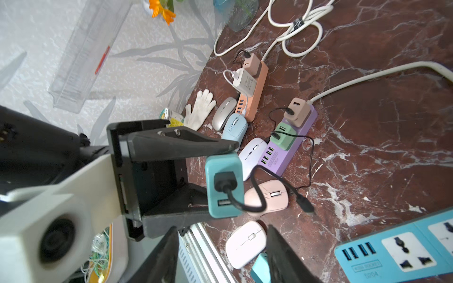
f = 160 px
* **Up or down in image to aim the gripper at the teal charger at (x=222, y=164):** up
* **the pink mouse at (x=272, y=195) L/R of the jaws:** right
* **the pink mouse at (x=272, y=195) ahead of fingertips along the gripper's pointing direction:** 185 millimetres
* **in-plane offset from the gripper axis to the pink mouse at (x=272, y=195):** right 103 millimetres; down 150 millimetres
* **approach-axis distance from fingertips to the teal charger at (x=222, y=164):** 28 millimetres
